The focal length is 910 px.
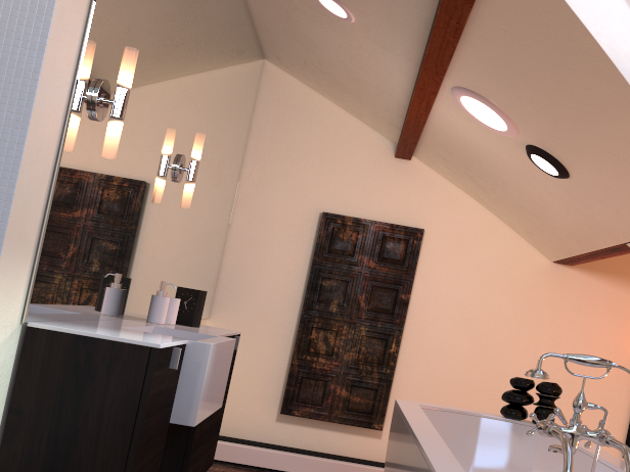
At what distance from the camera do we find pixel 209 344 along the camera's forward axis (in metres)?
2.87

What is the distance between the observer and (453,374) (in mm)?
5601

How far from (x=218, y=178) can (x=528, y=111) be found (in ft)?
6.52

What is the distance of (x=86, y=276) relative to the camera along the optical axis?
294 centimetres

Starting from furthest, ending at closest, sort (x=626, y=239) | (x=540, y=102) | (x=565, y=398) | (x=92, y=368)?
(x=565, y=398), (x=626, y=239), (x=540, y=102), (x=92, y=368)

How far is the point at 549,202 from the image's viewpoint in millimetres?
4506

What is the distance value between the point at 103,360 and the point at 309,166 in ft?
11.3

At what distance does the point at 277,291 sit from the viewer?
18.6ft

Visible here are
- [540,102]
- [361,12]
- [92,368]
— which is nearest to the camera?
[92,368]

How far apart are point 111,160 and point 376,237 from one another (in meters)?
2.86

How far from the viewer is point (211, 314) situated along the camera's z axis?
5.69 meters

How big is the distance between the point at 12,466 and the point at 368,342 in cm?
332

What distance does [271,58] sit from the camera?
574 cm

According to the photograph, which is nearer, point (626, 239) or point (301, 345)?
point (626, 239)

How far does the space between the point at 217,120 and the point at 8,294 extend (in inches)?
95.7

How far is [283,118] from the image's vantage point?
5809 millimetres

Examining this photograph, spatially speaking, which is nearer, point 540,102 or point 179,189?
point 540,102

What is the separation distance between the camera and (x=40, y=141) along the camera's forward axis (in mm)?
2376

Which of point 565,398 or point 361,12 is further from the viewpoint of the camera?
point 565,398

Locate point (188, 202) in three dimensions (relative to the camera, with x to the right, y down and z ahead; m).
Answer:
(-0.54, -0.14, 3.94)

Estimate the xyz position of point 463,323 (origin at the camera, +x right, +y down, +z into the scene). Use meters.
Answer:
(0.93, 0.55, 5.62)

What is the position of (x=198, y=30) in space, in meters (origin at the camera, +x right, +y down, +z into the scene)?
(-0.48, -0.85, 3.87)

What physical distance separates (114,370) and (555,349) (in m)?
3.76
